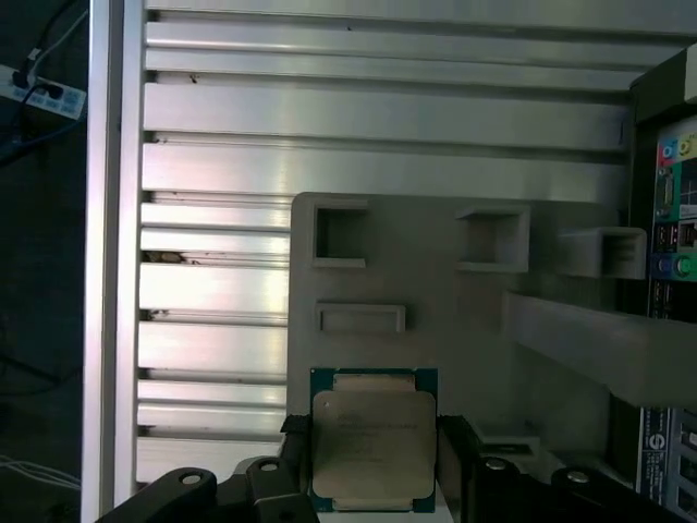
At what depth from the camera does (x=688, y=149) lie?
0.24 meters

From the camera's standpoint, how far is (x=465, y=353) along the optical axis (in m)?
0.28

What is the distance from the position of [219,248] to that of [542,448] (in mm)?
256

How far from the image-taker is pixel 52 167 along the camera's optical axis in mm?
1095

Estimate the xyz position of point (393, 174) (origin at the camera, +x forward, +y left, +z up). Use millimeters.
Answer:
(286, -30, 61)

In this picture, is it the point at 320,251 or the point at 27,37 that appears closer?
the point at 320,251

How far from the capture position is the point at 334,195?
0.916 ft

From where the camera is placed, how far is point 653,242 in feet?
0.88

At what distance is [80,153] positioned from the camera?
1.09 meters

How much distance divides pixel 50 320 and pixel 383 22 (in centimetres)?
119.8

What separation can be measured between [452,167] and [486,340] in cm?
11.7

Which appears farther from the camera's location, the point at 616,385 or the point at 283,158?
the point at 283,158

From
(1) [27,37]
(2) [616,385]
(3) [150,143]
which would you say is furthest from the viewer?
(1) [27,37]

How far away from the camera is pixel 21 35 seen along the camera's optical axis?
3.555 ft

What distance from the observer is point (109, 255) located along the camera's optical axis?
0.29 m

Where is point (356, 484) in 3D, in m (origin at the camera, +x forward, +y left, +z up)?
(0.144, -0.003, -0.073)

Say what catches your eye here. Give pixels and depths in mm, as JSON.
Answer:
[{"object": "cpu", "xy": [375, 449], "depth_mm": 143}, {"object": "fixture plate", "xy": [436, 284], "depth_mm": 283}]

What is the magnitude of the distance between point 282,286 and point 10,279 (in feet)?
3.85
